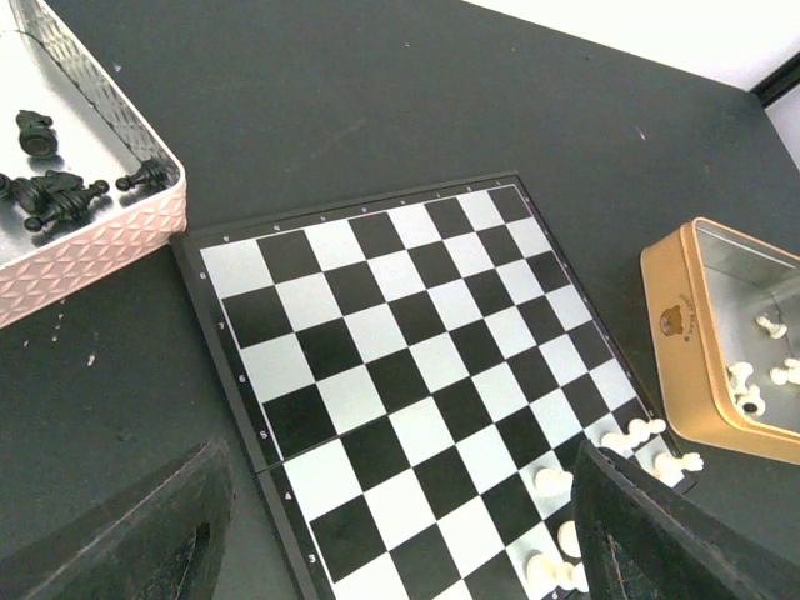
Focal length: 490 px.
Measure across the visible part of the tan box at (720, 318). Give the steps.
Physical span ≈ 19.1 cm
Edge pixels: (720, 225), (720, 446)
Span in pixels = 446 − 225 = 221 px
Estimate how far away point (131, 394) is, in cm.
25.0
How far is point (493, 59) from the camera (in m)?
0.501
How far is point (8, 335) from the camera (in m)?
0.241
